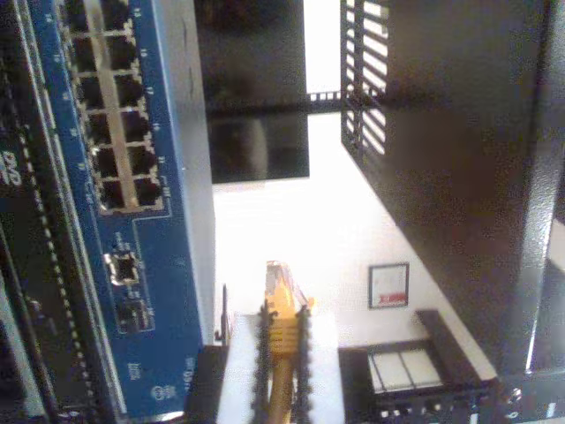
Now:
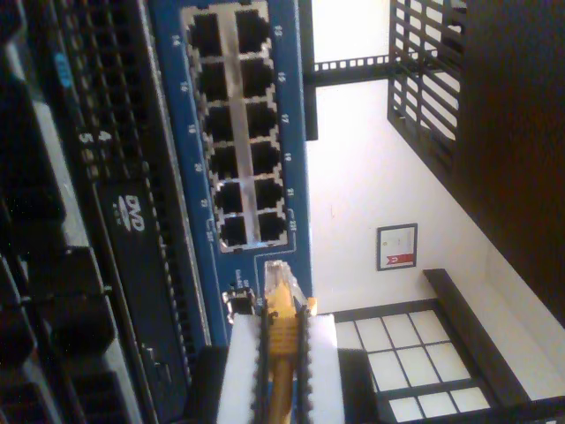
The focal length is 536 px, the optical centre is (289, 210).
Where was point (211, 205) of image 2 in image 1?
[88, 168]
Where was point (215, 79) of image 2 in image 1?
[84, 52]
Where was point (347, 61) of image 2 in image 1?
[317, 94]
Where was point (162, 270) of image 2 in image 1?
[41, 224]
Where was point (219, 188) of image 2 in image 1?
[94, 153]
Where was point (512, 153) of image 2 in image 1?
[420, 158]
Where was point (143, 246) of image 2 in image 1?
[20, 200]
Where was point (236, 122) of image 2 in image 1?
[105, 91]
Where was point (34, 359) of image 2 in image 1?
out of view
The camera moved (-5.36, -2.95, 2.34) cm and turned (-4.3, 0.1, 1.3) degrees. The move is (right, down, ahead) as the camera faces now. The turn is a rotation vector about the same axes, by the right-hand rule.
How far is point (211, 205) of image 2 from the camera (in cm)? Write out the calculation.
Match in image 1: (88, 168)
Lens distortion: small
Corrected for the turn = (88, 168) rotated by (4.3, -0.1, -1.3) degrees = (84, 132)
Parallax in x = 84 − 211 = -127 px
Pixels from centre = 84 − 289 = -205 px
Depth = (focal length × move right − pixels from centre × move ahead) ÷ parallax = (536 × (-5.36) − (-205) × 2.34) ÷ (-127) = (-2872.96 − (-479.7)) ÷ (-127) = -2393.26 ÷ (-127) = 18.8 cm
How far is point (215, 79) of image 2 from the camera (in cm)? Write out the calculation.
Match in image 1: (84, 52)
Lens distortion: small
Corrected for the turn = (84, 52) rotated by (4.3, -0.1, -1.3) degrees = (74, 12)
Parallax in x = 74 − 215 = -141 px
Pixels from centre = 74 − 289 = -215 px
Depth = (focal length × move right − pixels from centre × move ahead) ÷ parallax = (536 × (-5.36) − (-215) × 2.34) ÷ (-141) = (-2872.96 − (-503.1)) ÷ (-141) = -2369.86 ÷ (-141) = 16.8 cm
